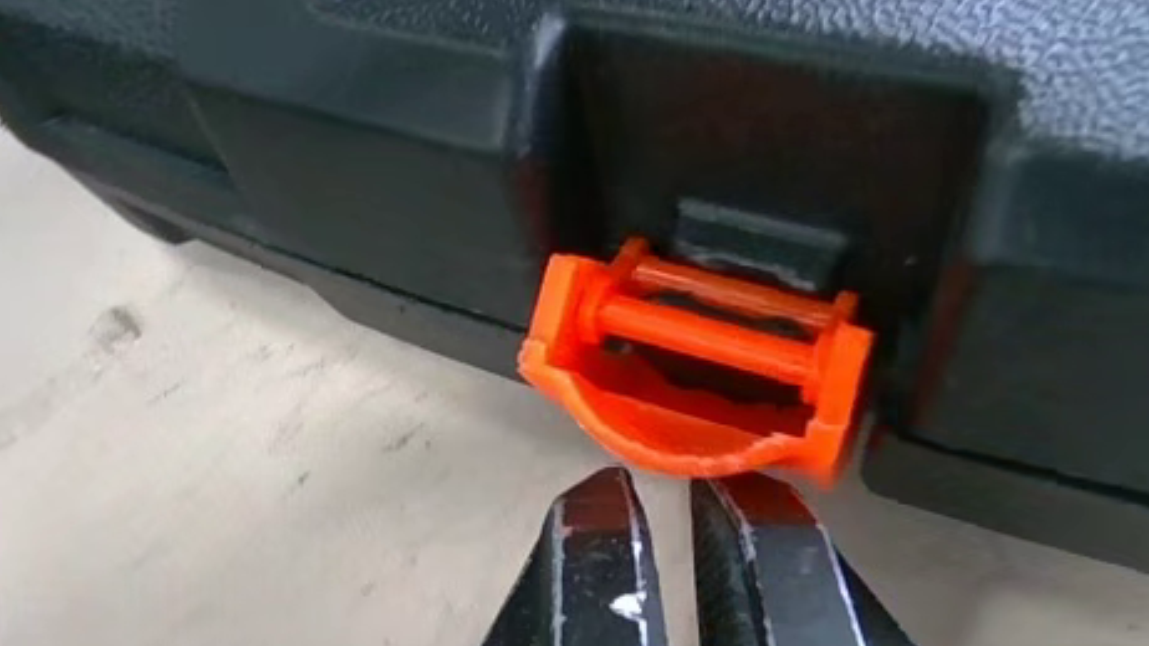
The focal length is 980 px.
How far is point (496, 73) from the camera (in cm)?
7.8
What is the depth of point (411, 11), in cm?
8.1
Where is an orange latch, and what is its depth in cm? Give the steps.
Location: (702, 356)
Endpoints: (530, 326), (856, 408)
Apparent size = √((856 − 530)² + (408 − 326)²) = 336 px
True size ≈ 2.8 cm
Depth = focal length × true size / apparent size = 980 × 2.8 / 336 = 8.2 cm
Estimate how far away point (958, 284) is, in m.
0.071
